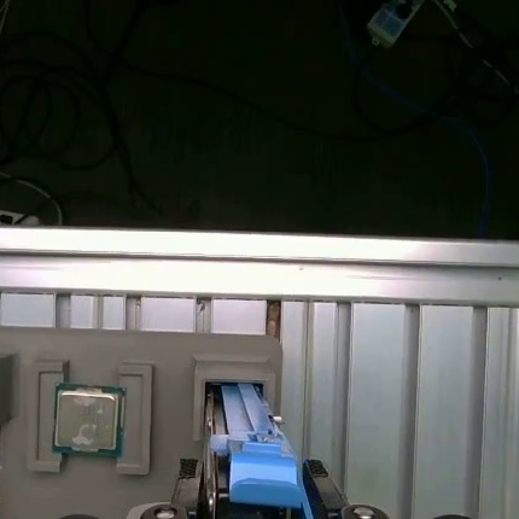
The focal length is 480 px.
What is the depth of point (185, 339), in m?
0.26
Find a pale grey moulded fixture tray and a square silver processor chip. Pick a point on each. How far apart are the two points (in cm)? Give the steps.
Pale grey moulded fixture tray: at (167, 344), depth ≈ 26.2 cm
Square silver processor chip: at (88, 420), depth ≈ 24.9 cm
Difference in the image plane ≈ 5.5 cm
Depth difference = 26.2 − 24.9 = 1.3 cm
Distance = √(difference in the image plane² + depth difference²) = √(5.5² + 1.3²) = 5.7 cm
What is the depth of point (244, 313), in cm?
27.0
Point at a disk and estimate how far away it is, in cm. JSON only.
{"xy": [249, 417], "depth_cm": 17.2}
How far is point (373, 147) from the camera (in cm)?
110.2
